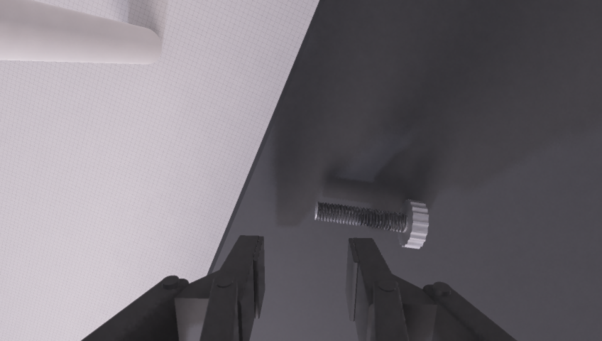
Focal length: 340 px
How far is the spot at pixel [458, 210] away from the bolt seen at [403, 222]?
3.0 cm
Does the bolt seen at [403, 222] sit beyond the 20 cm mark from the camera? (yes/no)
No.
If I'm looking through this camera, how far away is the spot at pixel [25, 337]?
Depth: 117.6 cm.
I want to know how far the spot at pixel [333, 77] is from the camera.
Maybe 13.2 cm.
